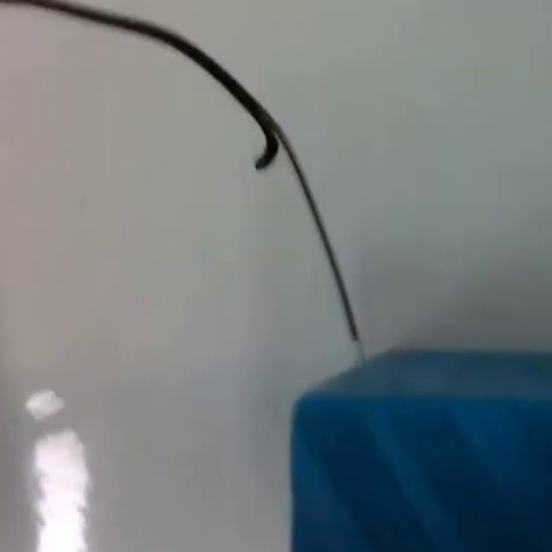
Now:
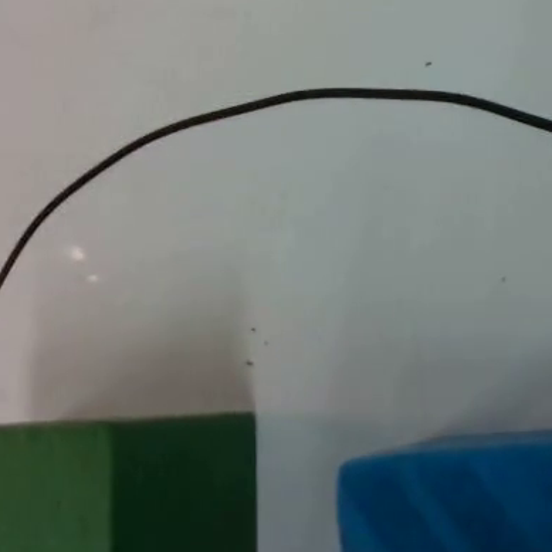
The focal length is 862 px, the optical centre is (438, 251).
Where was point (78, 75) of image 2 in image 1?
out of view
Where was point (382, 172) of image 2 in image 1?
out of view
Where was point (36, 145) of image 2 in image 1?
out of view
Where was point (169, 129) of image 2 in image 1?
out of view
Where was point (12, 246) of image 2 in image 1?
out of view
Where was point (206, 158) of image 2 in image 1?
out of view
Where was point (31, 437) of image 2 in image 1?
out of view
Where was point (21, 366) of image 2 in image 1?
out of view
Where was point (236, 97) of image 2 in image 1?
out of view
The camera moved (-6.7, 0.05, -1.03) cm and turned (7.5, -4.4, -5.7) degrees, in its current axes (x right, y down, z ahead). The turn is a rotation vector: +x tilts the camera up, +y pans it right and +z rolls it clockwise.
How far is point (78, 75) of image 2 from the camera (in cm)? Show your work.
Same point in image 1: out of view, so can't triangulate
Estimated depth ≈ 21.0 cm
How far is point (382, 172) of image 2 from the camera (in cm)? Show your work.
Same point in image 1: out of view, so can't triangulate
Estimated depth ≈ 18.8 cm
